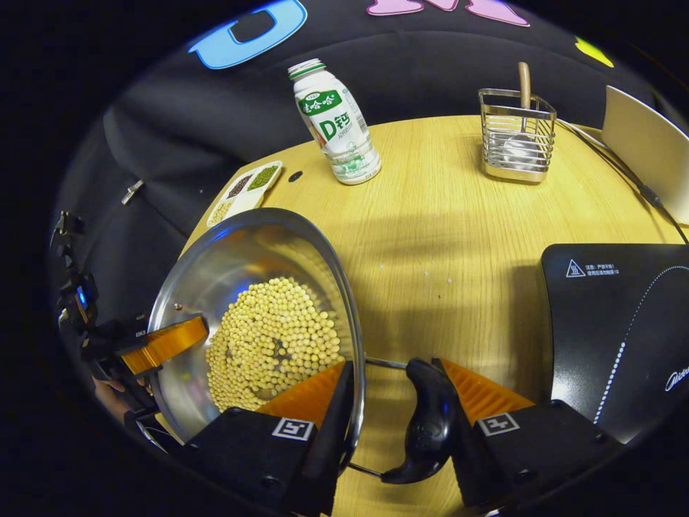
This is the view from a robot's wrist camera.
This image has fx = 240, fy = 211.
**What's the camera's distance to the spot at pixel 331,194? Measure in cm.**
Around 29.6 centimetres.

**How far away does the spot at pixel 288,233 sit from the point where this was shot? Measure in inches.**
Around 7.0 inches.

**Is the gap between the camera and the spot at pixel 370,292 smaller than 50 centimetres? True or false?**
True.

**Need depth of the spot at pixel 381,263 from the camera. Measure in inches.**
Around 8.0 inches.

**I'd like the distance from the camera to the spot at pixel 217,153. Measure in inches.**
Around 23.0 inches.

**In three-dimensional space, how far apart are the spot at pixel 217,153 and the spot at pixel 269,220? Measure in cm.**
Around 64.1 centimetres.

